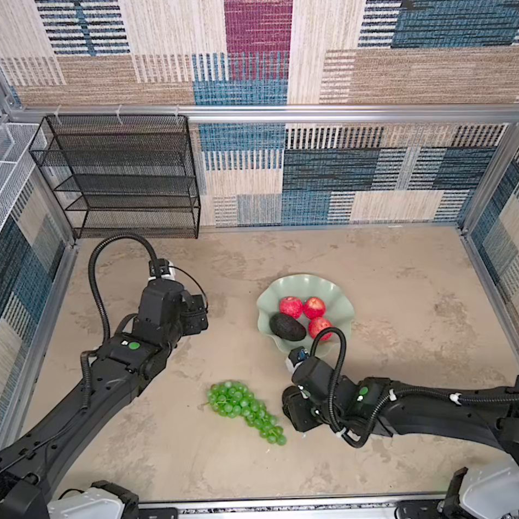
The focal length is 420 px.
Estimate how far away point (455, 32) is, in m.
0.850
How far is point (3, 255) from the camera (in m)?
0.951
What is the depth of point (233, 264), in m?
1.147
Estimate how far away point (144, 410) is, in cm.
89.5
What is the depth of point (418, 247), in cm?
120.0
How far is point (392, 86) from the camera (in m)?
0.945
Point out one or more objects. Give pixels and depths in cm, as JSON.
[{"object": "black wire mesh shelf", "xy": [111, 176], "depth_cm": 112.1}]
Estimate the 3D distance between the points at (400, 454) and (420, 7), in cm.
88.2
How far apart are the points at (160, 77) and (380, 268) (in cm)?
73.3
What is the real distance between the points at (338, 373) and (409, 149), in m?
0.689
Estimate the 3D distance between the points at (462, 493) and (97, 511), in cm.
54.3
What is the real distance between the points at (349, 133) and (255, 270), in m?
0.431
